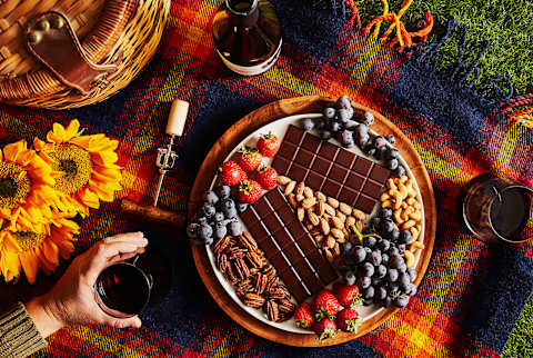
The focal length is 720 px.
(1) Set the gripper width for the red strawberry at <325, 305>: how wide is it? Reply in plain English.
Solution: I'd estimate 3.5 cm.
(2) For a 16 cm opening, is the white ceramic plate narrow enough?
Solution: nope
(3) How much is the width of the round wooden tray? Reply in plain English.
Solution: My estimate is 35.0 cm.
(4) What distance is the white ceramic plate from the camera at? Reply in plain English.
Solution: It's about 101.6 cm away.
